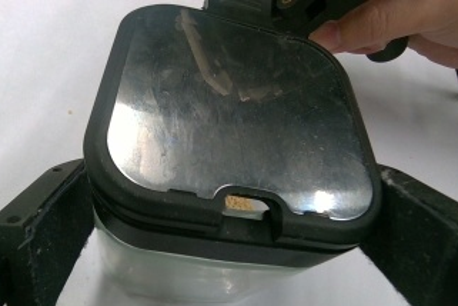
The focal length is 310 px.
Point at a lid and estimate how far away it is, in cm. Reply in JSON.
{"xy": [226, 117], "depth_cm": 7.6}
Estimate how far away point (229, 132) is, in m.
0.074
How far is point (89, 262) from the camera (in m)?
0.138
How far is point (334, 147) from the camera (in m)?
0.078
